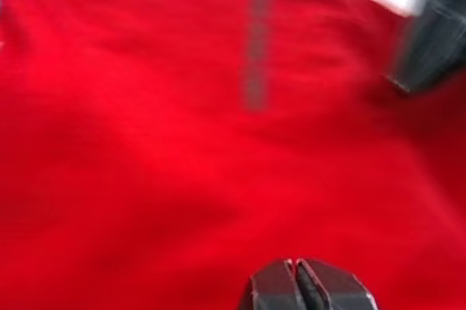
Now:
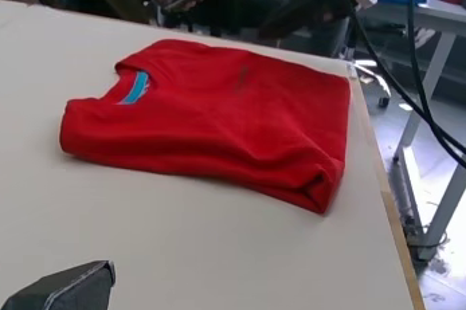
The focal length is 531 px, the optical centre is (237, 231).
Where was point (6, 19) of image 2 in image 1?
out of view
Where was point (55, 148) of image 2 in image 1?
out of view
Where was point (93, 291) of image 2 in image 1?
on the gripper
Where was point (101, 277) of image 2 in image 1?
on the gripper
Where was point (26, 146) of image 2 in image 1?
out of view
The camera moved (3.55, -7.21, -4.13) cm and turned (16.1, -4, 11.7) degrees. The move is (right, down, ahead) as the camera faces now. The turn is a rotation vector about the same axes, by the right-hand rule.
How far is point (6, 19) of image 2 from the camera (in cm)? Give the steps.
In image 1: out of view, so can't triangulate
Depth ≈ 61.8 cm
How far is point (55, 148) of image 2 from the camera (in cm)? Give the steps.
In image 1: out of view, so can't triangulate
Depth ≈ 38.4 cm
